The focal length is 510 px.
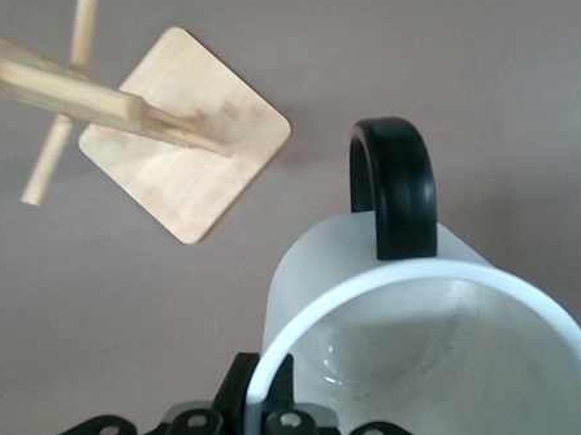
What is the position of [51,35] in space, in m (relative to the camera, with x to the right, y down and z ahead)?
(-0.249, -0.189, 0.518)

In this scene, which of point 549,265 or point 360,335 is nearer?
point 360,335

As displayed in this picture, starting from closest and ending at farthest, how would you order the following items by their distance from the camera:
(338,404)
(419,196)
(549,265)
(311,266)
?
(419,196) < (311,266) < (338,404) < (549,265)

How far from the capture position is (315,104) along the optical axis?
0.50 meters

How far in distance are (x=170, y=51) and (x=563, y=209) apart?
0.41 metres

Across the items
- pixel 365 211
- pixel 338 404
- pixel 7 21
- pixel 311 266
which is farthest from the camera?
pixel 7 21

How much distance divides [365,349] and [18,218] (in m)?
0.46

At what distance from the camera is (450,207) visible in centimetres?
49.2

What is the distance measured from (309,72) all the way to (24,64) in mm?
324

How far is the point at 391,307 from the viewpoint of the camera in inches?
7.75

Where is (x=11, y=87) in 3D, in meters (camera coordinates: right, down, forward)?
(-0.118, -0.055, 0.211)

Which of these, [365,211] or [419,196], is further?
[365,211]

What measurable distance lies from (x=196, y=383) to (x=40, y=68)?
1.278 ft

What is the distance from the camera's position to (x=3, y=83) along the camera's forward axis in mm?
209

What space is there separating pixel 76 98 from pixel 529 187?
42.9 centimetres

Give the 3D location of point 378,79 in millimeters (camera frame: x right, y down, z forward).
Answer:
(87, -135, 491)

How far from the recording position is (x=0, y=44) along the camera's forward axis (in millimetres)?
204

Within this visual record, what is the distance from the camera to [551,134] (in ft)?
1.57

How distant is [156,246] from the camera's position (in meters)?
0.52

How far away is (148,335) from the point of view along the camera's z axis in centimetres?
52.5

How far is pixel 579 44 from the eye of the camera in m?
0.47

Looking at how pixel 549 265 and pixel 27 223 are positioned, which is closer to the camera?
pixel 549 265

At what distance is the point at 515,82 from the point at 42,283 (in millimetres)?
522
